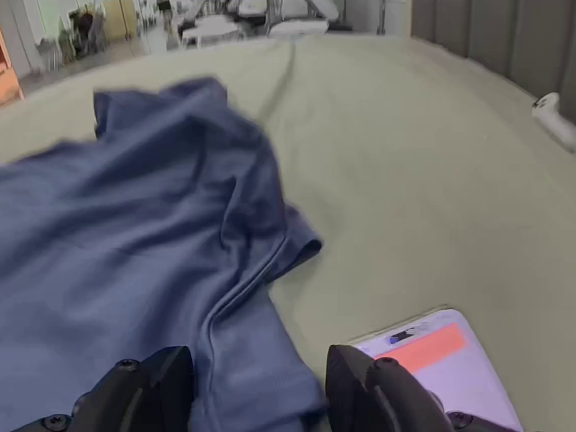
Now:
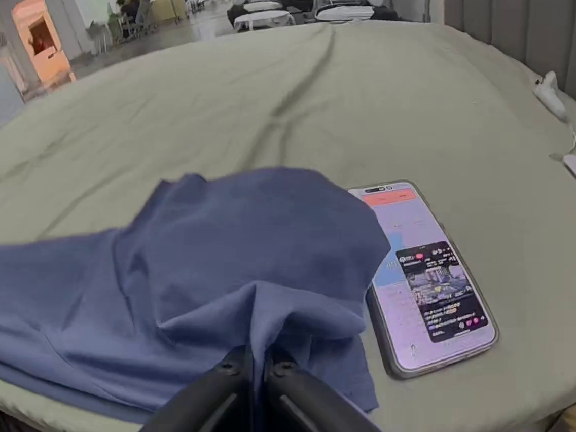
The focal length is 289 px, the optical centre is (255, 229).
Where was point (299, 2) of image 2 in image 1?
[251, 18]
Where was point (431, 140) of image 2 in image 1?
[457, 210]
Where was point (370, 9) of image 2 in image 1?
[325, 23]
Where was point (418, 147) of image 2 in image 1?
[444, 226]
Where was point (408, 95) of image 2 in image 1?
[405, 129]
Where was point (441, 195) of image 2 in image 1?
[494, 325]
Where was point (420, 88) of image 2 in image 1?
[416, 118]
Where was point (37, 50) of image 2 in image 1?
out of view
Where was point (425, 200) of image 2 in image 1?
[476, 343]
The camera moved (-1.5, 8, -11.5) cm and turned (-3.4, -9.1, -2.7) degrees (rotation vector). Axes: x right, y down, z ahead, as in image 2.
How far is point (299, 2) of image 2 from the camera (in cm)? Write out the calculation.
In image 1: (251, 18)
Lens distortion: too large to triangulate
Depth by eye ~ 368.3 cm
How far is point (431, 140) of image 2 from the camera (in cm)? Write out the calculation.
In image 1: (457, 210)
Lens distortion: too large to triangulate
Depth by eye ~ 26.7 cm
